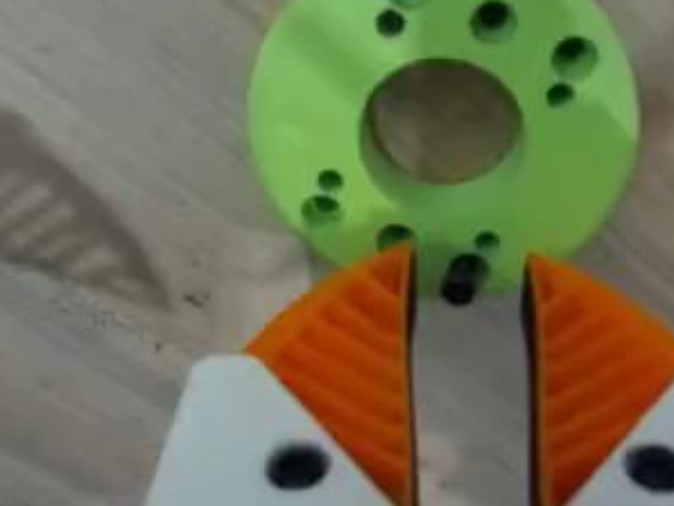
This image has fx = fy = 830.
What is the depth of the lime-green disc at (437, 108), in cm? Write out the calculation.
Real size ≈ 8.6 cm
Endpoints: (249, 108), (636, 108)
Size in the image = 636 − 249 = 387 px
Distance from the camera = focal length × real size / size in the image = 830 × 8.6 / 387 = 18.4 cm
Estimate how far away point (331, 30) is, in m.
0.174
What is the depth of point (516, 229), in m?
0.196
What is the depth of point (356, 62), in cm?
17.7
